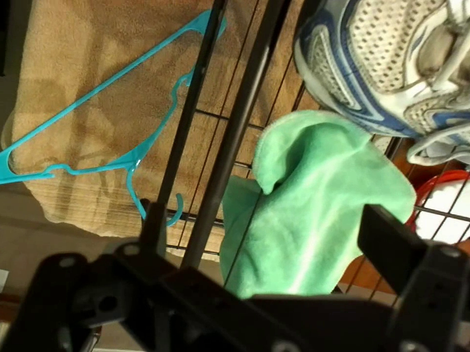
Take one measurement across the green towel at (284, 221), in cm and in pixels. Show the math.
Real span ≈ 15.7 cm
Edge pixels: (230, 274), (369, 142)
Span in pixels = √((369 - 230)² + (274 - 142)²) = 192 px
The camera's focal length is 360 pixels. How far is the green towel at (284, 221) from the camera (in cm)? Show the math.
Depth = focal length · real span / span in pixels = 360 · 15.7 / 192 = 29.4 cm
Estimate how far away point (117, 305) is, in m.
0.115
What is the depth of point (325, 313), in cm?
9.0
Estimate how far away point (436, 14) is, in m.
0.195
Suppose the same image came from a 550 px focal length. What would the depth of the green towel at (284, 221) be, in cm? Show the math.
Depth = focal length · real span / span in pixels = 550 · 15.7 / 192 = 45.0 cm
